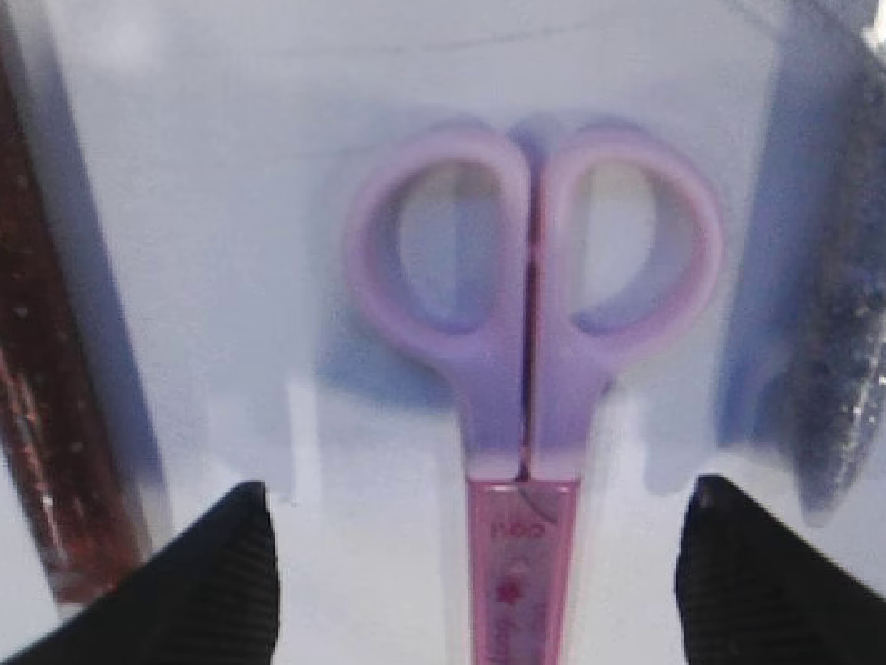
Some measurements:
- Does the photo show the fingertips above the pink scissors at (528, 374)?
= no
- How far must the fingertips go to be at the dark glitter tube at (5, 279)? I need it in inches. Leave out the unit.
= 3
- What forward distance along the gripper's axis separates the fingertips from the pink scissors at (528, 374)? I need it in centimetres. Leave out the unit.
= 1
